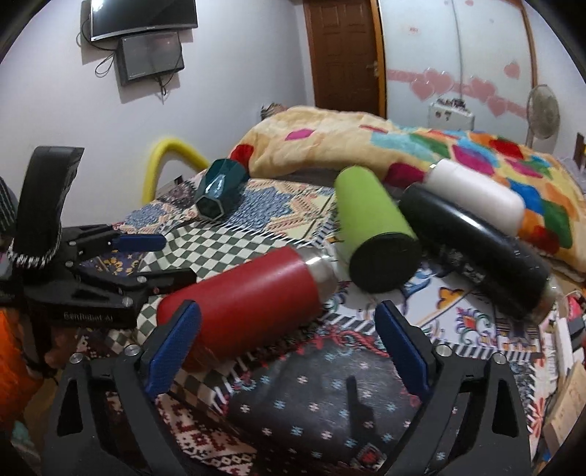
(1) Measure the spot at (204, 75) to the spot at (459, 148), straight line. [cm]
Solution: 151.2 cm
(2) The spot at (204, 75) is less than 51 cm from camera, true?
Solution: no
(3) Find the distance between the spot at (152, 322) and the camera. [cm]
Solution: 17.9 cm
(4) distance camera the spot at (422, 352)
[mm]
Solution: 66 mm
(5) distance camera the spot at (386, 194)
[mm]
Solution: 215 mm
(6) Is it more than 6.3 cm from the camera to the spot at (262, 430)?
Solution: yes
